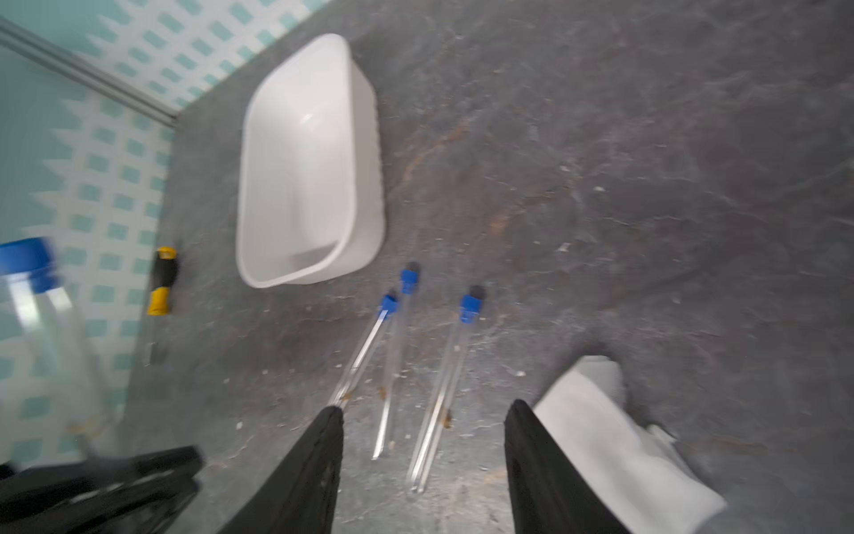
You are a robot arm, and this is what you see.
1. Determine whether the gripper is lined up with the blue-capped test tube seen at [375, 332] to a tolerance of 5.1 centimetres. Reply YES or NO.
NO.
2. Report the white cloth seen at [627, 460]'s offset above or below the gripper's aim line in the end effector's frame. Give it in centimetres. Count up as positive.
-10.1
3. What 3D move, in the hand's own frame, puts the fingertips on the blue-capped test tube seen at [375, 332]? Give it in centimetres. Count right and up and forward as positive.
(-4.7, -10.6, +17.3)
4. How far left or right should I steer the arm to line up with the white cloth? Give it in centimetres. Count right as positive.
+12.9
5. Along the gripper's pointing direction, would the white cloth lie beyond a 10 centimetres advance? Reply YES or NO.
NO.
